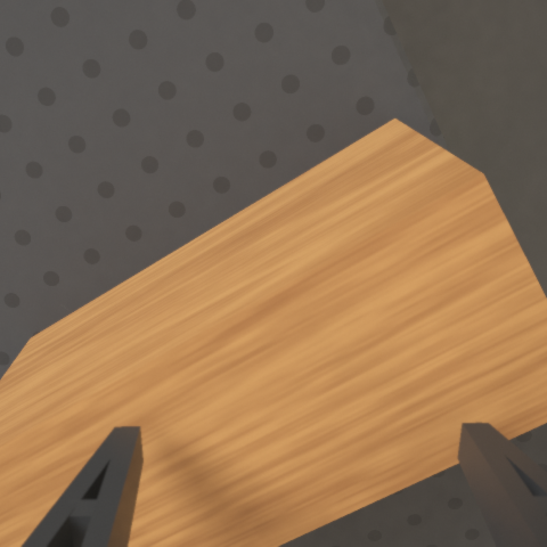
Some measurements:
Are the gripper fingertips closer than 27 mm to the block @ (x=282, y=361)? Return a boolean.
True
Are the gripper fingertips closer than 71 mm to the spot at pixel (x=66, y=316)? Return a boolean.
False
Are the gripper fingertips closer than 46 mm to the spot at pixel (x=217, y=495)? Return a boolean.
True
